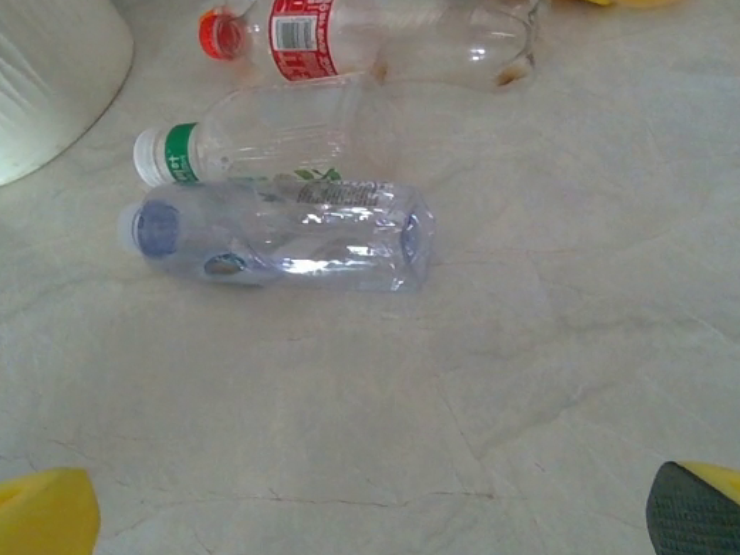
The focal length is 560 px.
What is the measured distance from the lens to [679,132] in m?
0.281

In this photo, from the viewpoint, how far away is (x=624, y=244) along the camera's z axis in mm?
260

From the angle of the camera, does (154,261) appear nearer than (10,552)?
No

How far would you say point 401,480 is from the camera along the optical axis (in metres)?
0.240

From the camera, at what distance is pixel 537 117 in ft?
1.035

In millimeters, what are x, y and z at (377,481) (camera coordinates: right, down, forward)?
(3, 90, 243)

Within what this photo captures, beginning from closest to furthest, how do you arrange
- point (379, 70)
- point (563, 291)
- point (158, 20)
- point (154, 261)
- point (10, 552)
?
point (10, 552)
point (563, 291)
point (154, 261)
point (379, 70)
point (158, 20)

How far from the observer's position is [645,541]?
20.1cm

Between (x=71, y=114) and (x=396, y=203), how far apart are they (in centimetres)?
33.8

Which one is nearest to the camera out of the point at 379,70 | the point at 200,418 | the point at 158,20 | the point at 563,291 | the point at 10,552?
the point at 10,552

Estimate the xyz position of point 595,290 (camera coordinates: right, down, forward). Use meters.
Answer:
(0.103, 0.006, 0.254)

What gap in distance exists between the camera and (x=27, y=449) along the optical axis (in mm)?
316

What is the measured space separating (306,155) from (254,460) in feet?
0.511

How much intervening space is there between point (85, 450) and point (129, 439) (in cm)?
2.9

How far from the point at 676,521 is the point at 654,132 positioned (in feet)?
0.820

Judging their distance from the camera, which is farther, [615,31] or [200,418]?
[615,31]

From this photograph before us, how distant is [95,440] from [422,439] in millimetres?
185

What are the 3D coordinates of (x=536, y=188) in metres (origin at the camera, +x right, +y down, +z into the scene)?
(0.087, -0.047, 0.292)

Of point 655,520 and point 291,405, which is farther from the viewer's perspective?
point 291,405

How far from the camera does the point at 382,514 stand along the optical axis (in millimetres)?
235

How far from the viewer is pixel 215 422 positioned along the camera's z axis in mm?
285

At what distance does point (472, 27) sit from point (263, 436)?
0.246m

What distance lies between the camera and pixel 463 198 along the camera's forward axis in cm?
30.4
